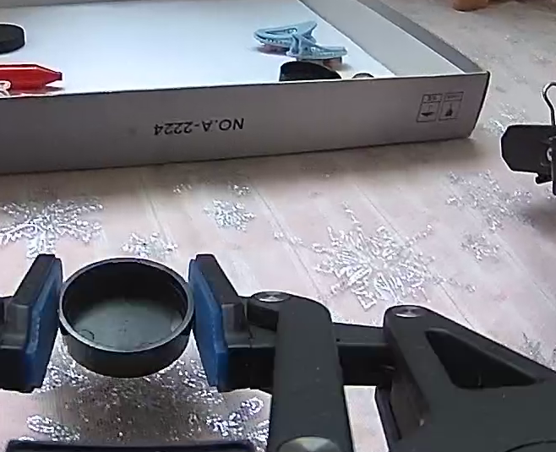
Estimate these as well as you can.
grey box lid tray visible	Yes
pixel (x=213, y=321) distance from viewpoint	11.4 cm
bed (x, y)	Can't see any bed
lens-to-black round cap at (x=124, y=324) distance	15.2 cm
depth reading for the blue clip	35.1 cm
